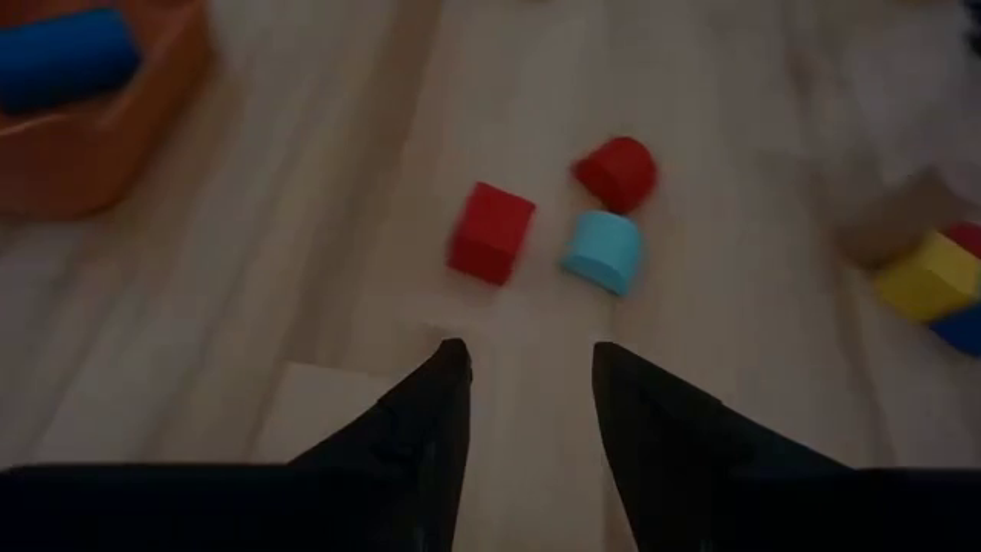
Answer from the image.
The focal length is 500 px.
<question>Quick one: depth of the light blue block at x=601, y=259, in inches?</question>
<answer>About 9.0in.</answer>
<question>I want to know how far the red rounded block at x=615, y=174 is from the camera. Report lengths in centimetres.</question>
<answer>I'd say 25.2cm.</answer>
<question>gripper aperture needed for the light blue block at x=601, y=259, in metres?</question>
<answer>The light blue block at x=601, y=259: about 0.034m.</answer>
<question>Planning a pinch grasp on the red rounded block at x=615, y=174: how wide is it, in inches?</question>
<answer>Close to 1.4in.</answer>
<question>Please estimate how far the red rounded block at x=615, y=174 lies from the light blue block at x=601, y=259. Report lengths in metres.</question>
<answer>About 0.052m.</answer>
